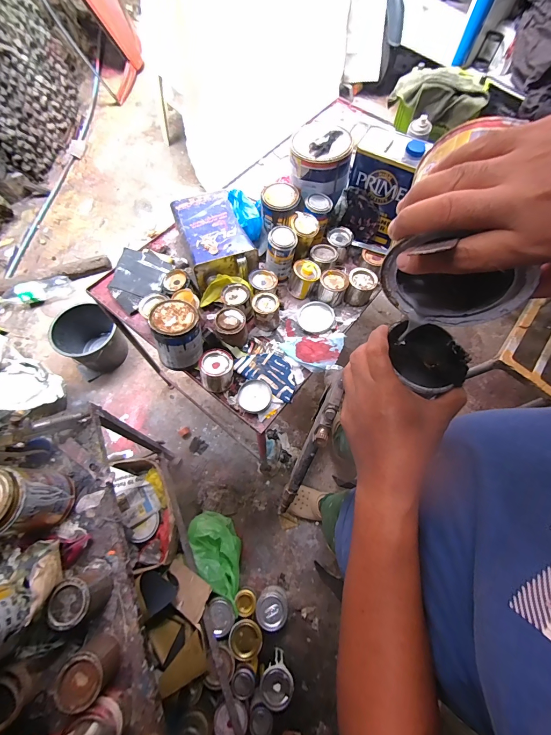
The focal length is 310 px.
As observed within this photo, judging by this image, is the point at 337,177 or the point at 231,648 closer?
the point at 337,177

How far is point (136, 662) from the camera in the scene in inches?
20.33

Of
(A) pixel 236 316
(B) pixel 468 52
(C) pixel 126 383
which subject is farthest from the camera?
(B) pixel 468 52

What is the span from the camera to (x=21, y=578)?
1.704 ft

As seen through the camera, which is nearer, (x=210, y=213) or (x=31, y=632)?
(x=31, y=632)

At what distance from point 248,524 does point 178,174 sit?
2048 mm

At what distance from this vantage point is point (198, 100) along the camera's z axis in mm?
1707

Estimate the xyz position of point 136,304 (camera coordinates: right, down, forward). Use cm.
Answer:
(-35.8, -16.1, 80.3)

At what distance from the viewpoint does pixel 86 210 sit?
1.790 m

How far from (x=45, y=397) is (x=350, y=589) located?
4.256 feet

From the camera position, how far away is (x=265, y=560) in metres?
1.166

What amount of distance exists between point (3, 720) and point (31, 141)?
7.863 ft

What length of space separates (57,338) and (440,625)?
58.42 inches

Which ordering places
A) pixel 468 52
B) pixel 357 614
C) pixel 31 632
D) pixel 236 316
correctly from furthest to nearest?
pixel 468 52 > pixel 236 316 > pixel 31 632 > pixel 357 614

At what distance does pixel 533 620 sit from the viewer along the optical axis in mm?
177

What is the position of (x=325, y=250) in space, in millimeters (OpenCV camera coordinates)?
(132, -311, 830)

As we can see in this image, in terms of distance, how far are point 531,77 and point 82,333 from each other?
2862mm

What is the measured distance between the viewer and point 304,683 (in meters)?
1.002

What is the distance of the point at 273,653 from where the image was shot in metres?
1.044

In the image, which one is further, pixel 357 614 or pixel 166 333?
pixel 166 333

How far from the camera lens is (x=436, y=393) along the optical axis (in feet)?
0.968

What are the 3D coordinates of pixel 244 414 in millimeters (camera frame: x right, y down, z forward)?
(-70, 107, 711)

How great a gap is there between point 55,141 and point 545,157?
102.51 inches
